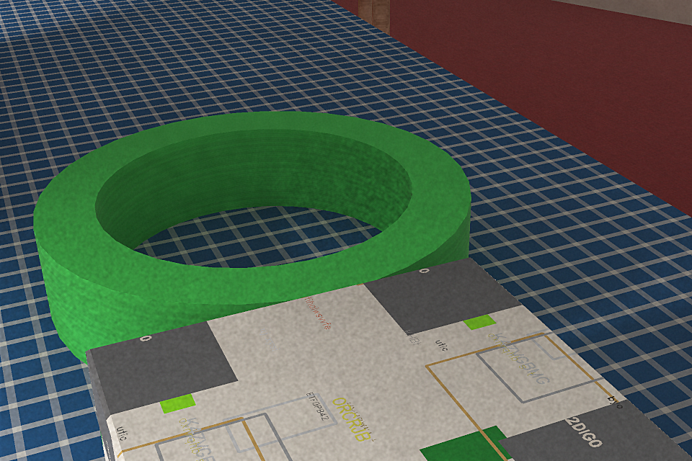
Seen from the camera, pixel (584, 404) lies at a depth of 145 mm.
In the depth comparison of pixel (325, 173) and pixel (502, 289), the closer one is pixel (502, 289).
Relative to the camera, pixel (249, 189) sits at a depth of 267 mm.
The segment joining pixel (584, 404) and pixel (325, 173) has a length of 131 mm.
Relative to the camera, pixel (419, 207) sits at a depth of 214 mm.
